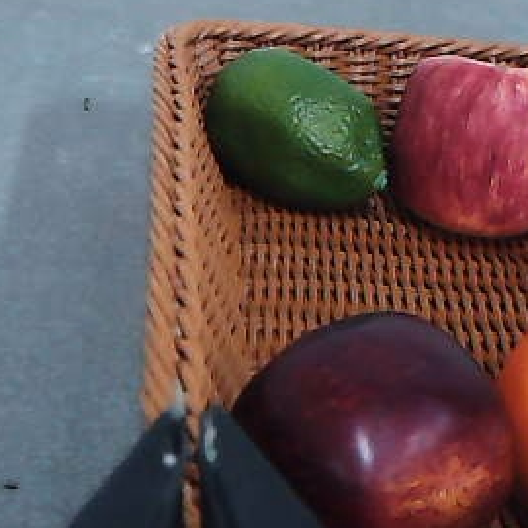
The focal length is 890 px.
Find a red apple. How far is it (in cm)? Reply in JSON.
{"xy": [485, 133], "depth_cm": 33.0}
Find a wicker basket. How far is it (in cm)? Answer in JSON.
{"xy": [247, 272], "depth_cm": 33.3}
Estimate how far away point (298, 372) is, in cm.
21.3
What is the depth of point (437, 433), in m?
0.200
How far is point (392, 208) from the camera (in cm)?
38.3
